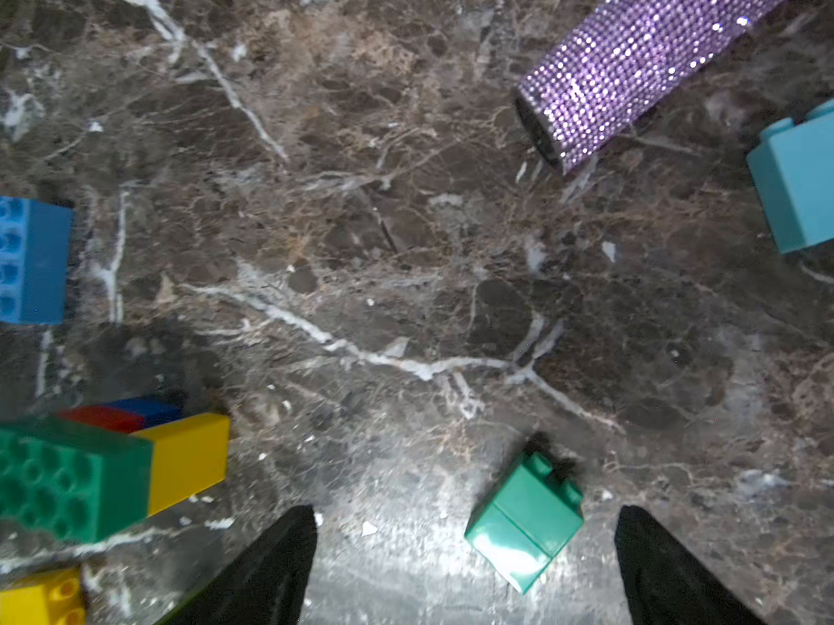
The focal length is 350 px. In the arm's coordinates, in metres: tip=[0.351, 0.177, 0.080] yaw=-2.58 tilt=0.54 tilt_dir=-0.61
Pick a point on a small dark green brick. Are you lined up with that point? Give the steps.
Small dark green brick: pixel (524, 520)
Where the gripper would land: (496, 446)
Gap right in the image: about 0.014 m
Gap up in the image: about -0.023 m
Image right, in the arm's axes = (cos(yaw), sin(yaw)) = (cos(-2.58), sin(-2.58)) = (-0.846, -0.533)
Image up, in the arm's axes = (-sin(yaw), cos(yaw)) = (0.533, -0.846)
Move = gap right * image right + gap up * image up = 0.014 * (-0.846, -0.533) + (-0.023) * (0.533, -0.846) = (-0.024, 0.012) m
Target = tip + move = (0.351, 0.177) + (-0.024, 0.012) = (0.327, 0.189) m
Length of the move = sqrt((-0.024)^2 + 0.012^2) = 0.027 m
Lined up (within 0.02 m)? 0.027 >= 0.02, so no
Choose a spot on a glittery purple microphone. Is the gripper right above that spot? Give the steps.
Glittery purple microphone: pixel (632, 70)
Where the gripper would land: (496, 446)
Gap right in the image: about 0.049 m
Gap up in the image: about 0.129 m
Image right, in the arm's axes = (cos(yaw), sin(yaw)) = (cos(-2.58), sin(-2.58)) = (-0.846, -0.533)
Image up, in the arm's axes = (-sin(yaw), cos(yaw)) = (0.533, -0.846)
Move = gap right * image right + gap up * image up = 0.049 * (-0.846, -0.533) + 0.129 * (0.533, -0.846) = (0.027, -0.135) m
Target = tip + move = (0.351, 0.177) + (0.027, -0.135) = (0.378, 0.042) m
Length of the move = sqrt(0.027^2 + (-0.135)^2) = 0.138 m
Lined up (within 0.02 m)? 0.138 >= 0.02, so no
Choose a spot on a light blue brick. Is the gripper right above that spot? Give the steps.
Light blue brick: pixel (829, 173)
Where the gripper would land: (496, 446)
Gap right in the image: about 0.117 m
Gap up in the image: about 0.100 m
Image right, in the arm's axes = (cos(yaw), sin(yaw)) = (cos(-2.58), sin(-2.58)) = (-0.846, -0.533)
Image up, in the arm's axes = (-sin(yaw), cos(yaw)) = (0.533, -0.846)
Move = gap right * image right + gap up * image up = 0.117 * (-0.846, -0.533) + 0.100 * (0.533, -0.846) = (-0.046, -0.147) m
Target = tip + move = (0.351, 0.177) + (-0.046, -0.147) = (0.305, 0.030) m
Length of the move = sqrt((-0.046)^2 + (-0.147)^2) = 0.154 m
Lined up (within 0.02 m)? 0.154 >= 0.02, so no
